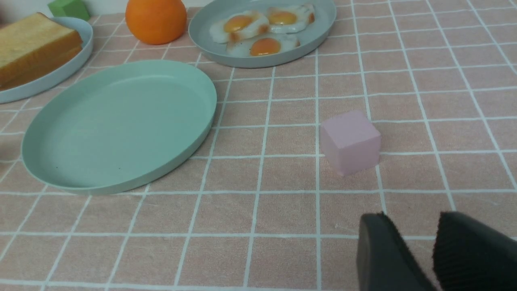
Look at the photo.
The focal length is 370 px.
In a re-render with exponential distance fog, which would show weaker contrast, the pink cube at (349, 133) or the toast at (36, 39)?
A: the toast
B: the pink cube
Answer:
A: the toast
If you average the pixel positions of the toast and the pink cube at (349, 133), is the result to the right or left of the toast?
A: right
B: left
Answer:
A: right
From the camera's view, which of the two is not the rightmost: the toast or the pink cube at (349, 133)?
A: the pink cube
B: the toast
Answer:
B: the toast
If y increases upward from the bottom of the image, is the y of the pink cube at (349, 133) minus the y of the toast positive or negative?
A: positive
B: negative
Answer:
B: negative
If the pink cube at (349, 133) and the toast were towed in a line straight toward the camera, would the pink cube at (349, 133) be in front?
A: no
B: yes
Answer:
B: yes
